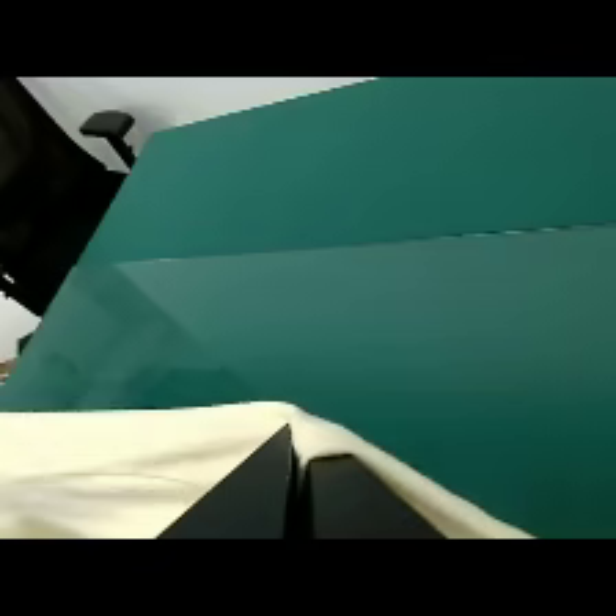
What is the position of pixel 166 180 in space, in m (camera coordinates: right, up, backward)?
(-0.174, 0.279, -1.082)

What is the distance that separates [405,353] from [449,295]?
7.5cm

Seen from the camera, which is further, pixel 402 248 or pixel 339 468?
pixel 402 248

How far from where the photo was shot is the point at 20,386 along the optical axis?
954 mm

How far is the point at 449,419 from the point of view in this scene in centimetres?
54.7

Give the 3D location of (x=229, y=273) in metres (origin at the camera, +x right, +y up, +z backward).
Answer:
(-0.051, 0.091, -0.838)

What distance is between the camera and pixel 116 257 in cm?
102.4

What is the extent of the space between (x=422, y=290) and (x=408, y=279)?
0.084 ft

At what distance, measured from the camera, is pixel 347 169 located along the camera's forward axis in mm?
833

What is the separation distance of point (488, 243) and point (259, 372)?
0.28m

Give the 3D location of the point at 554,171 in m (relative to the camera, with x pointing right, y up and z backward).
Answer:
(0.290, 0.173, -0.641)

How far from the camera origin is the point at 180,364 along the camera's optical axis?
2.576 ft

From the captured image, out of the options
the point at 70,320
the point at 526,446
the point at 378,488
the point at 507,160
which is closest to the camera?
the point at 378,488

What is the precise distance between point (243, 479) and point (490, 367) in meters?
0.47

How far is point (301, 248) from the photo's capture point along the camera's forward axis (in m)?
0.79

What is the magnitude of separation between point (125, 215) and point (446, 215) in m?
0.60

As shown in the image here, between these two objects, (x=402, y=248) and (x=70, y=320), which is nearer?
(x=402, y=248)

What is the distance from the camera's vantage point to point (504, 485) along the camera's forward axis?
1.608 ft

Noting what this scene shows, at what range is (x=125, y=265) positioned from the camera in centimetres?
99.5

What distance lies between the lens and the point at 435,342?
602 millimetres

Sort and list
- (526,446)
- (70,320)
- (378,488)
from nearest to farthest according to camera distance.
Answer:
(378,488)
(526,446)
(70,320)

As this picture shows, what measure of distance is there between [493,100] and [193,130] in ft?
1.84

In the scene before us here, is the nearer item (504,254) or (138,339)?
(504,254)
